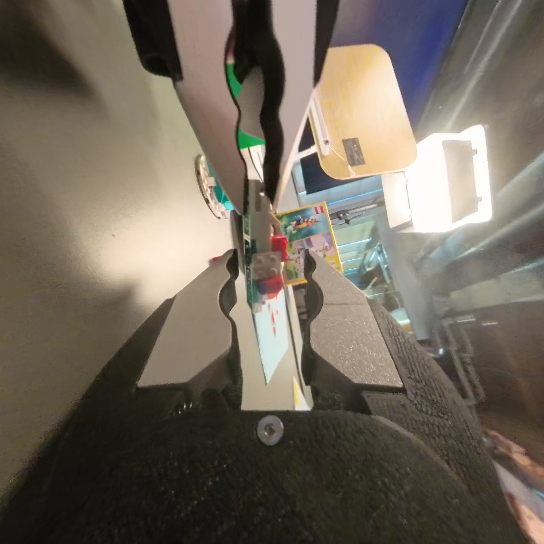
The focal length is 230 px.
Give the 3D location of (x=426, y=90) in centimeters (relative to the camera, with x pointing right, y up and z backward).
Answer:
(105.0, 122.9, -154.8)

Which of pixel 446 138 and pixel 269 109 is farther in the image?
pixel 446 138

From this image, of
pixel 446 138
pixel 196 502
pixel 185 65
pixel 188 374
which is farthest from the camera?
pixel 446 138

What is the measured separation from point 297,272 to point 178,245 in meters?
0.43

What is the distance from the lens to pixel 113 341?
92 mm

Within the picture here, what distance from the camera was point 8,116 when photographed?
7.4cm

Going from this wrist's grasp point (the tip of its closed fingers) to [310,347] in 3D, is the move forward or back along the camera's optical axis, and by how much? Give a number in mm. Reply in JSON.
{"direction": "back", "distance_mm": 80}

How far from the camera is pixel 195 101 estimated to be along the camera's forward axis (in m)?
0.10

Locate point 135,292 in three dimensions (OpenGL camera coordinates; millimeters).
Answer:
(-65, -10, -108)

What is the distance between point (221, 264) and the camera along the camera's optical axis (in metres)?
0.12

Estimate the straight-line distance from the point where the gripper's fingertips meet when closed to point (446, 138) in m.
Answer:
0.57

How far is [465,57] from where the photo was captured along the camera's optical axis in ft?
4.28

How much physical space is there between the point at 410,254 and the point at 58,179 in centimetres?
563.5

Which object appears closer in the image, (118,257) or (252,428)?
(252,428)

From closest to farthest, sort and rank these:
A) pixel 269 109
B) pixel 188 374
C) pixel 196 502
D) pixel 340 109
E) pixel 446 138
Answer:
pixel 196 502 → pixel 188 374 → pixel 269 109 → pixel 446 138 → pixel 340 109

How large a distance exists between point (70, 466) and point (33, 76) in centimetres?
12.7

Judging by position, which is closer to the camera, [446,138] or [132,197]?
[132,197]

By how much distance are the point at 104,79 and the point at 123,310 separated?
0.12 m

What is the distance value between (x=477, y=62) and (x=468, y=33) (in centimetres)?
149.2

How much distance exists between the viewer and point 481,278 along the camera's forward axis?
3.06 meters

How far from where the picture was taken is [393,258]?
4935 millimetres

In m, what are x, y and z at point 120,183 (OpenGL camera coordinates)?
(-0.076, 0.044, -0.114)

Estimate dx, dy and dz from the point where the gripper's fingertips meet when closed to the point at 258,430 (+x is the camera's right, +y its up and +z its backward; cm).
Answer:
(-0.3, -4.9, 10.2)

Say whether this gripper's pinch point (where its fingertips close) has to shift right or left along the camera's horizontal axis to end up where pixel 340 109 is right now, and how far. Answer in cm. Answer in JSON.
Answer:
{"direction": "right", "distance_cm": 16.1}

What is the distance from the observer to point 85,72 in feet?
0.35

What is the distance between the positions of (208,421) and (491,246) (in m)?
3.86

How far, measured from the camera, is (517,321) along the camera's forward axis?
2.90 meters
